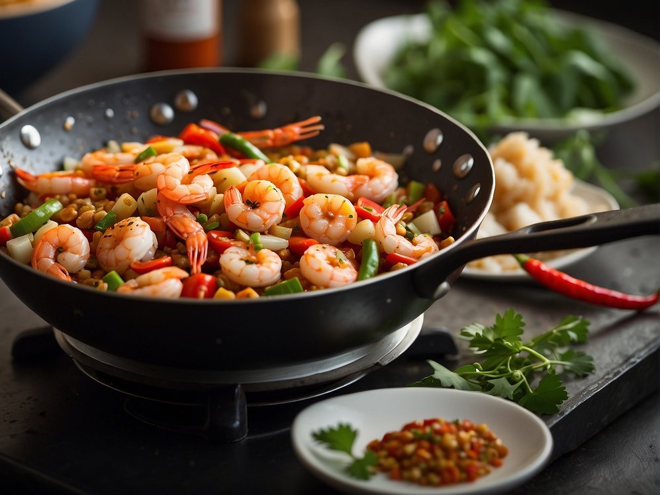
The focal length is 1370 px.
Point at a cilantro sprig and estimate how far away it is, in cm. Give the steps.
Location: (519, 362)
Opposite edges: (410, 385), (590, 356)
Span in pixels = sqrt((590 - 410)^2 + (385 - 356)^2) = 182 px
Real span: about 9.8 cm
Depth = focal length * real span / span in pixels = 1370 * 9.8 / 182 = 73.8 cm
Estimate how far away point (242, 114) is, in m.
0.833
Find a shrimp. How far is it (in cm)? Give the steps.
Location: (275, 133)
Opposite edges: (200, 125), (324, 128)
Span in pixels = sqrt((324 - 200)^2 + (128 - 125)^2) = 124 px
Real span: about 7.1 cm
Depth = focal length * real span / span in pixels = 1370 * 7.1 / 124 = 78.4 cm
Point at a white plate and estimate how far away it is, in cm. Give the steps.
Location: (559, 258)
Opposite edges: (463, 277), (611, 197)
Span in pixels = sqrt((611 - 463)^2 + (277 - 197)^2) = 168 px
Real span: about 10.9 cm
Depth = focal length * real span / span in pixels = 1370 * 10.9 / 168 = 88.9 cm
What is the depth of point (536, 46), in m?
1.083
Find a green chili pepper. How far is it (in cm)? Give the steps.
Location: (35, 219)
Opposite edges: (10, 235), (59, 201)
Span in pixels = sqrt((59 - 10)^2 + (235 - 201)^2) = 60 px
Real span: about 3.1 cm
Depth = focal length * real span / span in pixels = 1370 * 3.1 / 60 = 70.8 cm
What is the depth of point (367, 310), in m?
0.646
